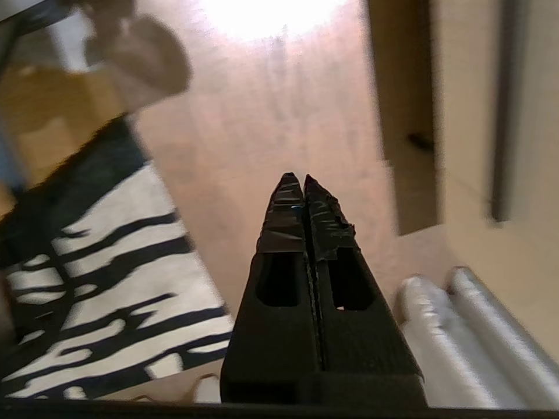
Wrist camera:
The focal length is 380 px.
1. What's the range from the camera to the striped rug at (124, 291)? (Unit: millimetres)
The striped rug at (124, 291) sits about 729 millimetres away.
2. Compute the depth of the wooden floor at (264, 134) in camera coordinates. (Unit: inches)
Estimated at 25.0 inches.
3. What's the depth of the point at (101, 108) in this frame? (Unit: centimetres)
About 56.1 centimetres from the camera.
